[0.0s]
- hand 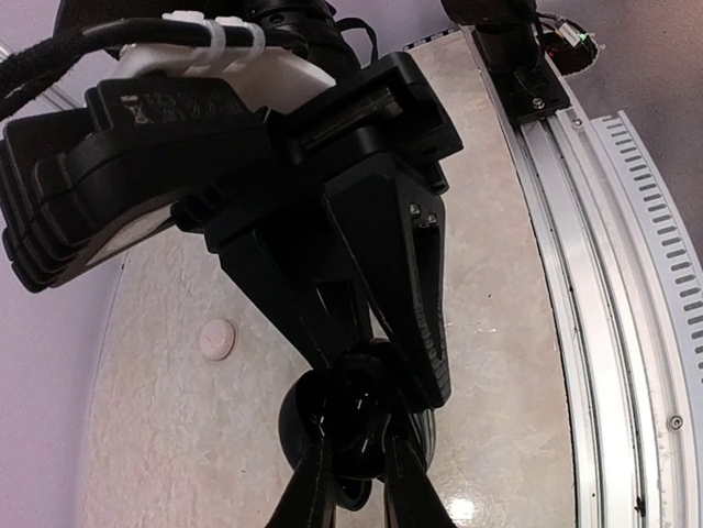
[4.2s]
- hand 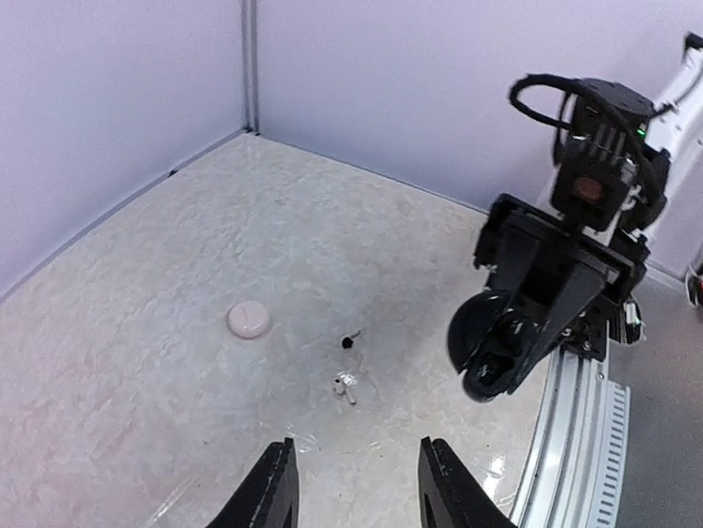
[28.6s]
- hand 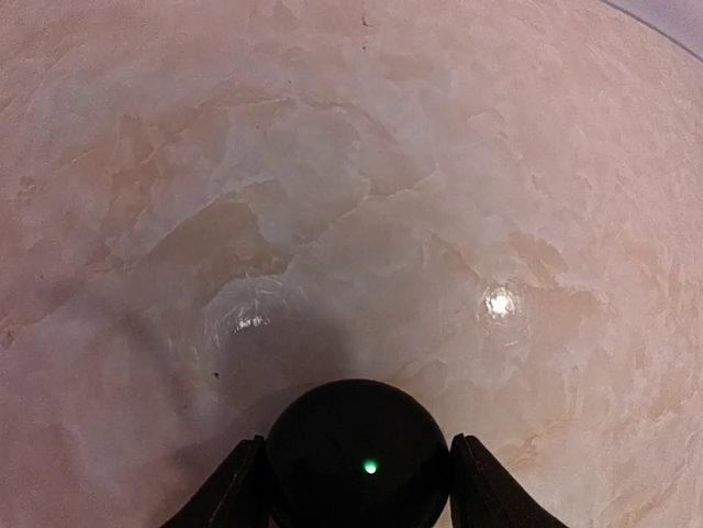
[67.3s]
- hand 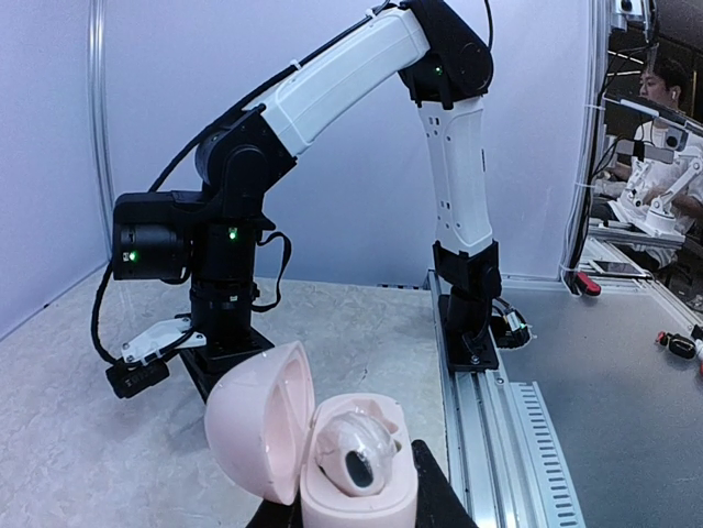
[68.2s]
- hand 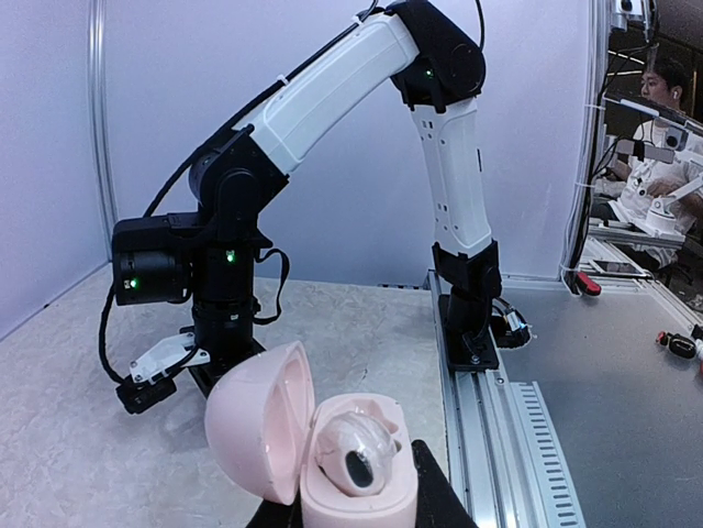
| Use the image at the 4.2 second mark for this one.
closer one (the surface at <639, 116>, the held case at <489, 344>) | The held case at <489, 344> |
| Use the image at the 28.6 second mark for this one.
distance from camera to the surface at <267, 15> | 13.5 cm |
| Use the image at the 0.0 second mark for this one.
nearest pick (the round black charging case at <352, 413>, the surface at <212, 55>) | The surface at <212, 55> |
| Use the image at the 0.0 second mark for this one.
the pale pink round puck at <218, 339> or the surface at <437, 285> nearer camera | The surface at <437, 285> |
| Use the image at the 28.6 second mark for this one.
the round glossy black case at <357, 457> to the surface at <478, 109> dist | 13.4 cm |
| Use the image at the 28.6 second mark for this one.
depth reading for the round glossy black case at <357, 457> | 8.5 cm |
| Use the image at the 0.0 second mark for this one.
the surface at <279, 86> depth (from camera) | 9.8 cm |
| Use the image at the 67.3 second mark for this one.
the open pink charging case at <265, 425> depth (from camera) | 6.3 cm |
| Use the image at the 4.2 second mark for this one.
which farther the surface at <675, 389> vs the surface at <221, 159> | The surface at <221, 159> |
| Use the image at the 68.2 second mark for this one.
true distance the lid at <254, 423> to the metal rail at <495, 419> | 40.7 cm |
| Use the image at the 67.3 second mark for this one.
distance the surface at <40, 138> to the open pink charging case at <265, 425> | 81.6 cm |
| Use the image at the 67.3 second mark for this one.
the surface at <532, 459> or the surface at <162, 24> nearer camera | The surface at <532, 459> |
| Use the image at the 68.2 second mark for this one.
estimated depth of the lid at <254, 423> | 6.1 cm |
